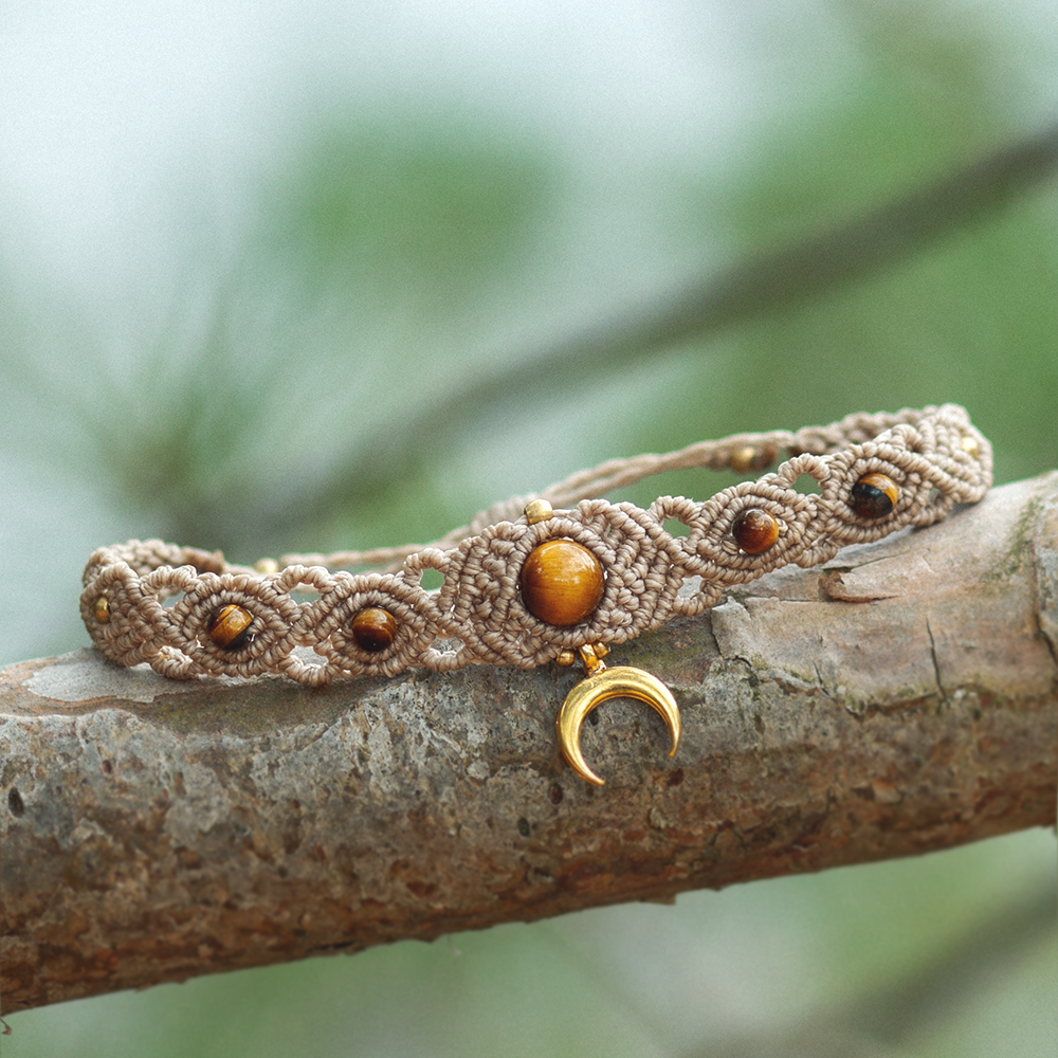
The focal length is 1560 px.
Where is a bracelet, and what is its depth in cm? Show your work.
Pixel: (544, 569)
Edges: (106, 652), (988, 480)
Size in pixels = √((988 - 106)² + (652 - 480)²) = 899 px
True size ≈ 8.5 cm
Distance = focal length · true size / size in pixels = 1560 · 8.5 / 899 = 14.7 cm
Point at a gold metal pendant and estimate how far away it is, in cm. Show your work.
Pixel: (601, 693)
Edges: (557, 730), (660, 680)
Size in pixels = √((660 - 557)² + (730 - 680)²) = 114 px
True size ≈ 1.0 cm
Distance = focal length · true size / size in pixels = 1560 · 1.0 / 114 = 13.7 cm
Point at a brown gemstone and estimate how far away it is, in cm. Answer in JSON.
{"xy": [561, 582], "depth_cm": 14.4}
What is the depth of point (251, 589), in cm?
14.8
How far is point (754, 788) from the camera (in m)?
0.141
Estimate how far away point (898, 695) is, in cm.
14.1
